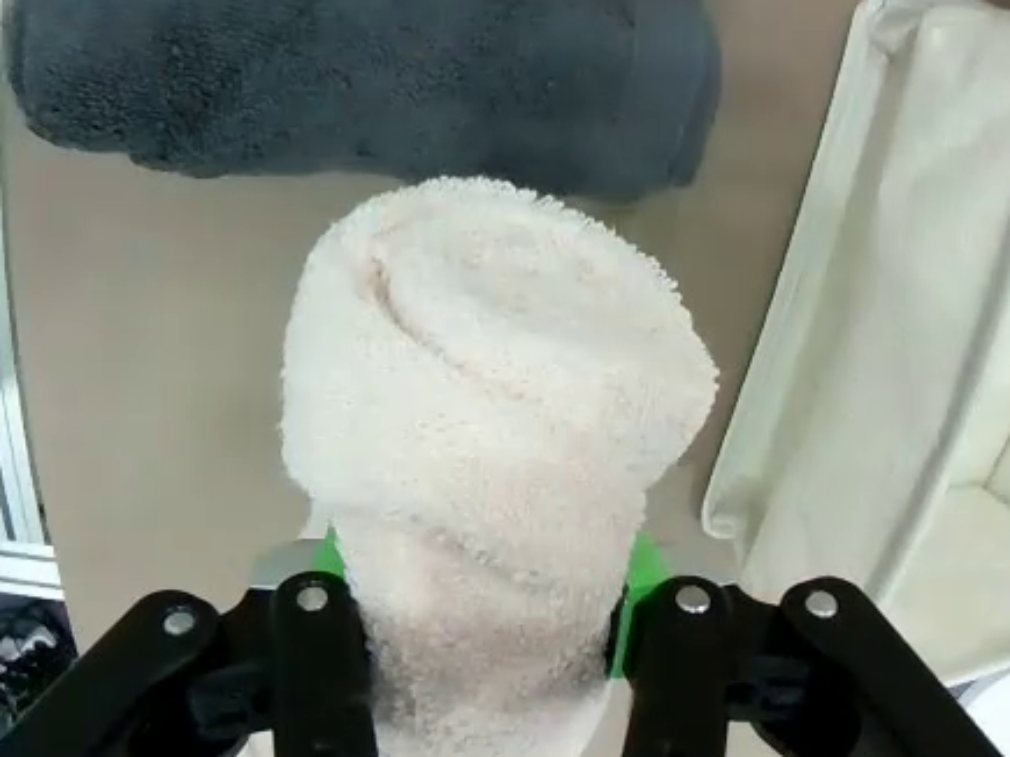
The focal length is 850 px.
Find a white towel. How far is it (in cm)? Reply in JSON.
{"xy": [500, 370], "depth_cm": 11.0}
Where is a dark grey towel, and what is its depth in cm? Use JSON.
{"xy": [200, 40], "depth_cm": 20.3}
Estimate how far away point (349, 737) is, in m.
0.080
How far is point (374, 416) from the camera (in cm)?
11.2
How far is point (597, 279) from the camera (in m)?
0.125
